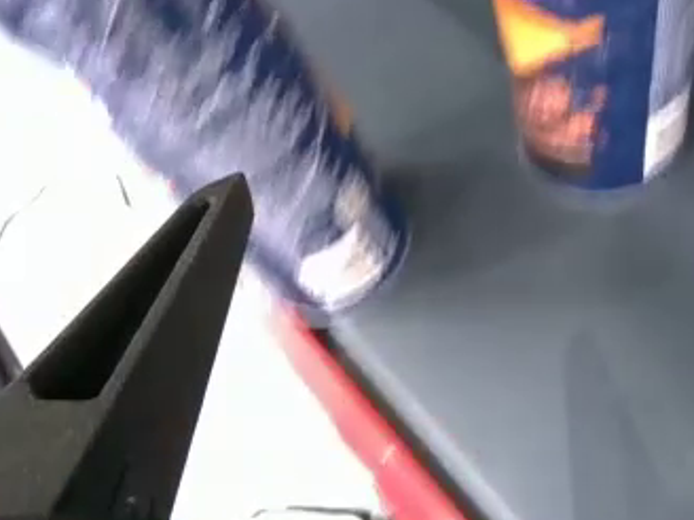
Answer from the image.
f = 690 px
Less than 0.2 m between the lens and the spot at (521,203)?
No
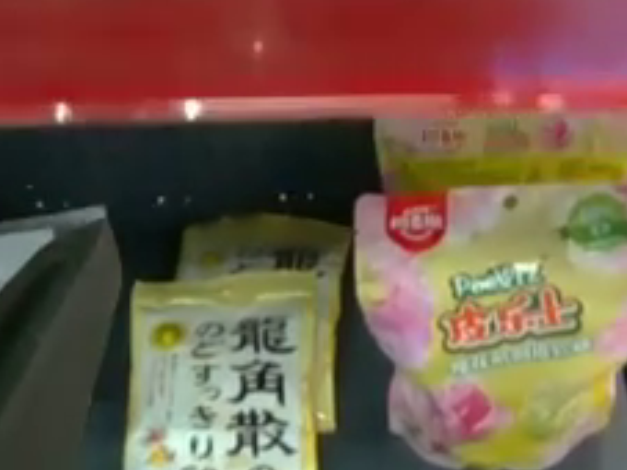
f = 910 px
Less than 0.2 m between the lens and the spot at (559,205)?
No
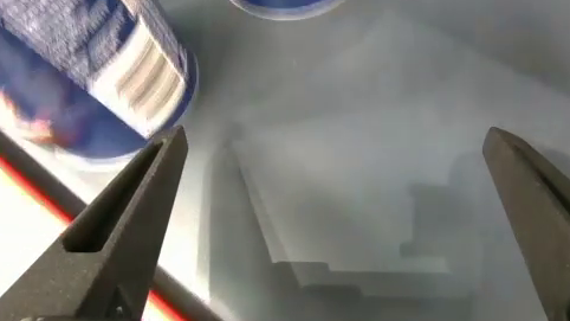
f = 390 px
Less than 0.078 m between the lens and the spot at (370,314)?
No
